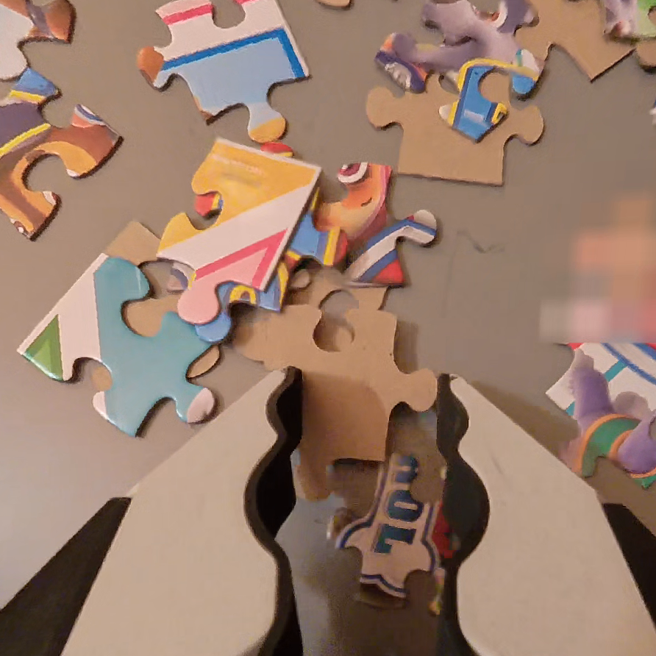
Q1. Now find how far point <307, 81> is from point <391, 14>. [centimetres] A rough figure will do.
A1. 3 centimeters

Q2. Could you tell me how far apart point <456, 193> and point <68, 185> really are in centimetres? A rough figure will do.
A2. 11 centimeters

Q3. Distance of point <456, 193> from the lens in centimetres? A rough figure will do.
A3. 18 centimeters

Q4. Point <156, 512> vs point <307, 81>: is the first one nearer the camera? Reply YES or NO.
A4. YES

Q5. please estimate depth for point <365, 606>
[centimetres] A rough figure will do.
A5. 14 centimeters

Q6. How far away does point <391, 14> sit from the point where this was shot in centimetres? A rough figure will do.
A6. 20 centimeters

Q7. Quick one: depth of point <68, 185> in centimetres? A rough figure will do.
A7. 18 centimeters

